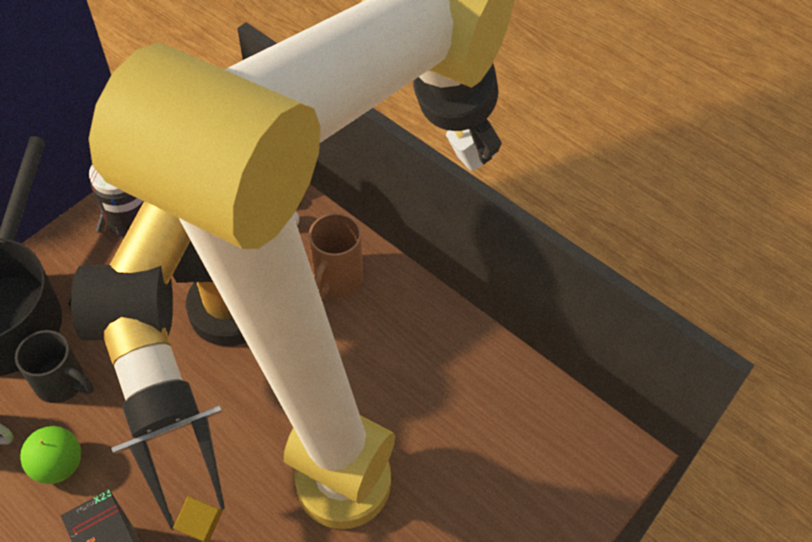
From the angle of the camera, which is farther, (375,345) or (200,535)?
(375,345)

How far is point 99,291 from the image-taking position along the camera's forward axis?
1.127m

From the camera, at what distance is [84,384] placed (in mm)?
1265

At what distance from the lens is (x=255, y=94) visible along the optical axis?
0.548 meters

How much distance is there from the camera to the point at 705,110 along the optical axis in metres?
2.883

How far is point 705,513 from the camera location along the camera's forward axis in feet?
7.176

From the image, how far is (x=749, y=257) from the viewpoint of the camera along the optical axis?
2.586 meters

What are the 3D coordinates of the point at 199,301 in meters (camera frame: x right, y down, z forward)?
(-0.292, 0.044, 1.363)

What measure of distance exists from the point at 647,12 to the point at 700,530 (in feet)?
5.616

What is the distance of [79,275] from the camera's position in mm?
1137

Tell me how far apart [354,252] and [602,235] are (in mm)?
1416

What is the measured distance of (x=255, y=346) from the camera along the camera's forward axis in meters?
0.788

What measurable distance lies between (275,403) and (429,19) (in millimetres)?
711

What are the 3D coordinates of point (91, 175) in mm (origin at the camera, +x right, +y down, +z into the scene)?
(-449, -136, 1382)

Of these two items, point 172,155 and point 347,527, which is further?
point 347,527

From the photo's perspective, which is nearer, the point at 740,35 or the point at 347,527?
the point at 347,527

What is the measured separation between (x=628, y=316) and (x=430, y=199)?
1.183 ft

